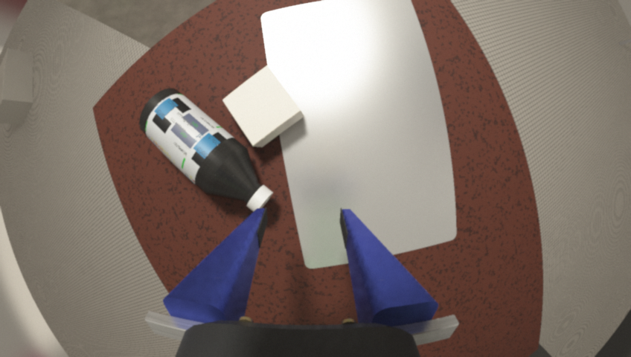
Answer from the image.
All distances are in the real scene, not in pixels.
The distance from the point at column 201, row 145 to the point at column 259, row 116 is 7 cm.
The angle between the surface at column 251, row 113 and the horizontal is 0 degrees.
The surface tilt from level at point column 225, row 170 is 36 degrees.
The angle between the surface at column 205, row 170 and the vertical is 85 degrees.
